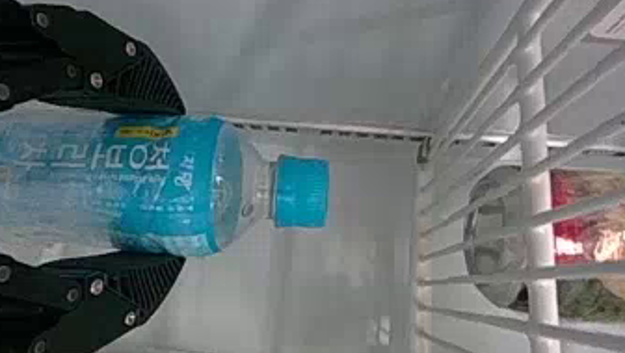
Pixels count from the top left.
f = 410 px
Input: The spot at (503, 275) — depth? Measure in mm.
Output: about 149 millimeters
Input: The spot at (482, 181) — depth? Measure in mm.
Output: about 189 millimeters
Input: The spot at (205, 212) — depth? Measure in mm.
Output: about 155 millimeters
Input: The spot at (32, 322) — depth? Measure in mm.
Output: about 110 millimeters
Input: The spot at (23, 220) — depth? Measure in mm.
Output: about 168 millimeters
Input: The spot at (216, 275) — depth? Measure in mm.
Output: about 328 millimeters
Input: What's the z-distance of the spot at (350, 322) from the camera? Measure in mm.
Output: about 315 millimeters
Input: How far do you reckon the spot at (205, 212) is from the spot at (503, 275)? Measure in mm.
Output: about 115 millimeters
